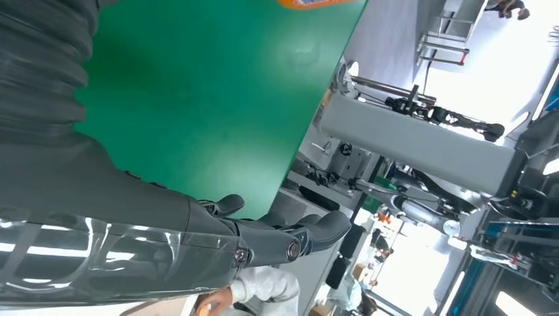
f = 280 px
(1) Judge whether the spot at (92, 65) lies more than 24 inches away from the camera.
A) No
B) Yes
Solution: A
